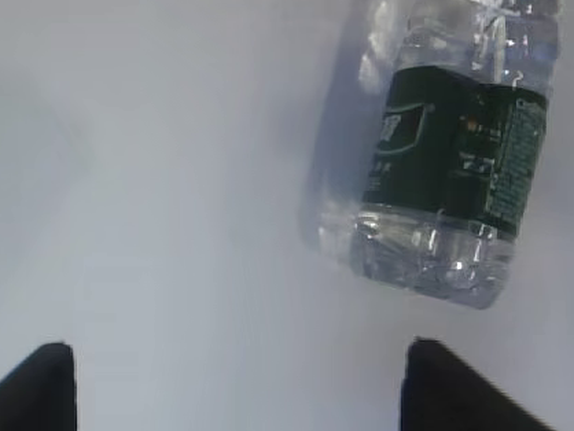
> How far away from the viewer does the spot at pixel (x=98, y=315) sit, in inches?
roughly 11.4 in
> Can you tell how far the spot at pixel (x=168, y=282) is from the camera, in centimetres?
roughly 29.2 cm
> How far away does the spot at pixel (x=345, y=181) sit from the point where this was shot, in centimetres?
roughly 30.2 cm
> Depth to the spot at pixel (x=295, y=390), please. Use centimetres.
roughly 29.7 cm
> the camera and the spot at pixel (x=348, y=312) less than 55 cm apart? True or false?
true
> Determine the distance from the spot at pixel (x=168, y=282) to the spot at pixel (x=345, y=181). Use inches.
roughly 3.5 in
